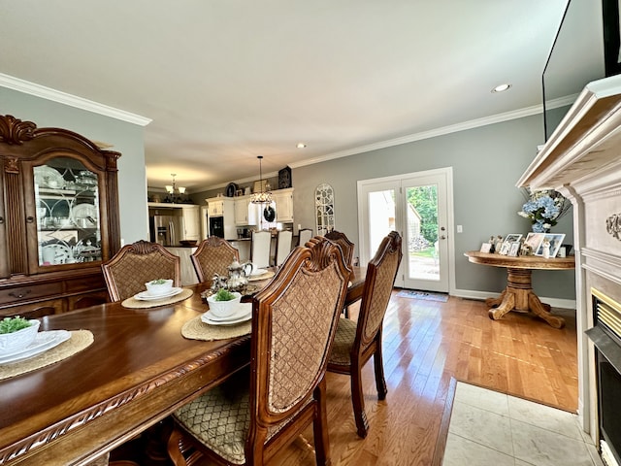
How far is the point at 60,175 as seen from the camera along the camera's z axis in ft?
7.08

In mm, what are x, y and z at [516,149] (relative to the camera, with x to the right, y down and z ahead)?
(2679, -1090, 3314)

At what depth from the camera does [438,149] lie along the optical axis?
386 centimetres

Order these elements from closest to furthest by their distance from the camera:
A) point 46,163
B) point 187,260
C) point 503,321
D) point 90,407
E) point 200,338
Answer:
1. point 90,407
2. point 200,338
3. point 46,163
4. point 503,321
5. point 187,260

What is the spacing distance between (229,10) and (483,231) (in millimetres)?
3788

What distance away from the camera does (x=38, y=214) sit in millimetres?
2027

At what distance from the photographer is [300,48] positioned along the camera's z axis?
77.7 inches

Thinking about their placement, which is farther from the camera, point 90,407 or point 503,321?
point 503,321

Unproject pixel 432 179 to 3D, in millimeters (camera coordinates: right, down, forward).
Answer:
(1876, -830, 3930)

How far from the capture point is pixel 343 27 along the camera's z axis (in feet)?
5.85

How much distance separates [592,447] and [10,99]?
468 cm

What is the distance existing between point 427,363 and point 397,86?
8.47 feet

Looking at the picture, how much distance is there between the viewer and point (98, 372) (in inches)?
28.2

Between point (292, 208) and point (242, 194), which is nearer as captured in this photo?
point (292, 208)

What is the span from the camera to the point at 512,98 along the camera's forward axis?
291 cm

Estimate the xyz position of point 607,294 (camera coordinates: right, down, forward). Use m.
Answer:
(1.24, 0.26, 1.06)

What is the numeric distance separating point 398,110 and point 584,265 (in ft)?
8.24

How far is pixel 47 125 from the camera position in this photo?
7.93 ft

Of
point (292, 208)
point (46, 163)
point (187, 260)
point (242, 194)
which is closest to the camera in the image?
point (46, 163)

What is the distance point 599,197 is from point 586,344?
777mm

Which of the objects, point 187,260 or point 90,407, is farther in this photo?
point 187,260

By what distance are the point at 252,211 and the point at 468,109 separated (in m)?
4.97

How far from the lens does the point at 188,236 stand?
7.88 meters
